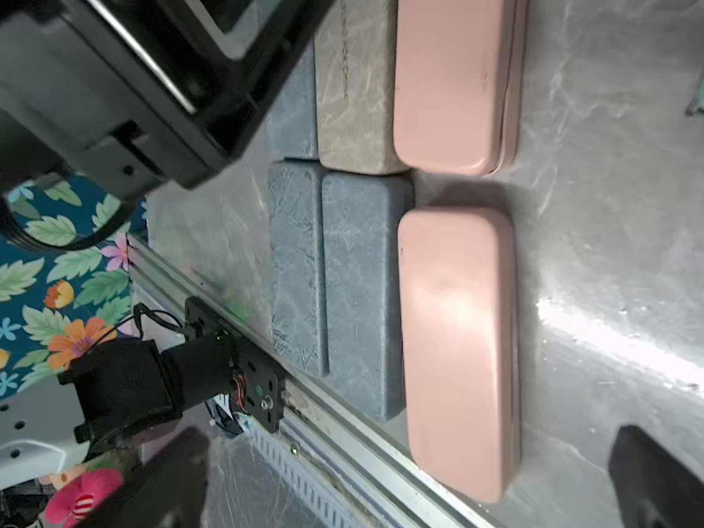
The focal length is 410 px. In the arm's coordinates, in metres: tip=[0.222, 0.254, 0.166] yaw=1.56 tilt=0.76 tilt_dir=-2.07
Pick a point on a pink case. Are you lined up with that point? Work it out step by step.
Pink case: pixel (456, 273)
Where the gripper would land if it went straight down: (593, 287)
Gap right in the image ≈ -0.063 m
Gap up in the image ≈ 0.001 m
Image right, in the arm's axes = (cos(yaw), sin(yaw)) = (cos(1.56), sin(1.56)) = (0.011, 1.000)
Image up, in the arm's axes = (-sin(yaw), cos(yaw)) = (-1.000, 0.011)
Move = gap right * image right + gap up * image up = -0.063 * (0.011, 1.000) + 0.001 * (-1.000, 0.011) = (-0.002, -0.063) m
New position = tip + move = (0.222, 0.254) + (-0.002, -0.063) = (0.220, 0.191) m
Length of the move = sqrt((-0.002)^2 + (-0.063)^2) = 0.063 m
Lined up (within 0.02 m)? 0.063 >= 0.02, so no
